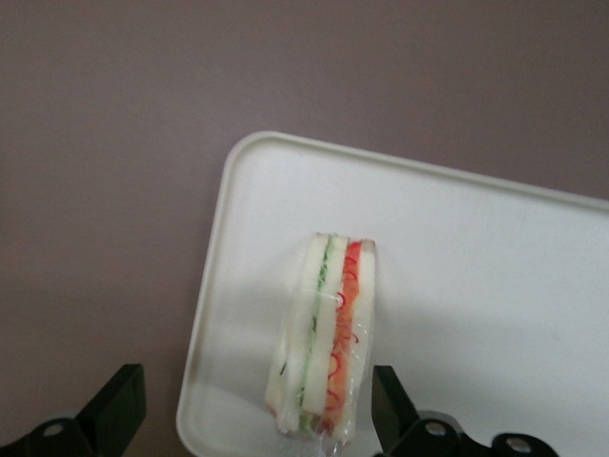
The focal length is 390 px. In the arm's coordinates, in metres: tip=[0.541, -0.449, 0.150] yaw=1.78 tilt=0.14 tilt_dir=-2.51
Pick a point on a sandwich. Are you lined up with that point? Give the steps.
Sandwich: at (325, 336)
Going straight down, the gripper lands at: (284, 304)
Error right in the image ≈ 0.030 m
Error up in the image ≈ -0.009 m
Image right, in the arm's axes = (cos(yaw), sin(yaw)) = (cos(1.78), sin(1.78)) = (-0.208, 0.978)
Image up, in the arm's axes = (-sin(yaw), cos(yaw)) = (-0.978, -0.208)
Move = error right · image right + error up · image up = 0.030 · (-0.208, 0.978) + (-0.009) · (-0.978, -0.208) = (0.003, 0.031) m
Target = tip + move = (0.541, -0.449) + (0.003, 0.031) = (0.544, -0.418) m
Length of the move = √(0.003² + 0.031²) = 0.031 m
Lined up (within 0.02 m)? 0.031 ≥ 0.02, so no
